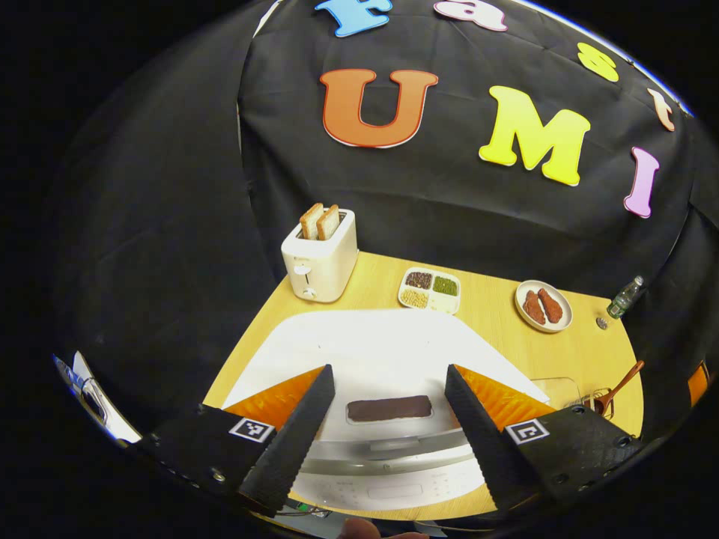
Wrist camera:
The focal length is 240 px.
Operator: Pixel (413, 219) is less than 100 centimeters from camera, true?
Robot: yep
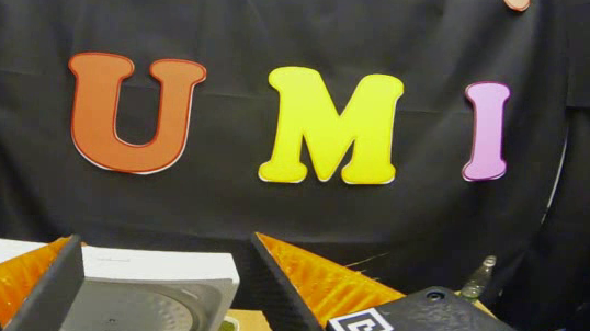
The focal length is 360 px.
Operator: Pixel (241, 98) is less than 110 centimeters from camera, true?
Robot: yep
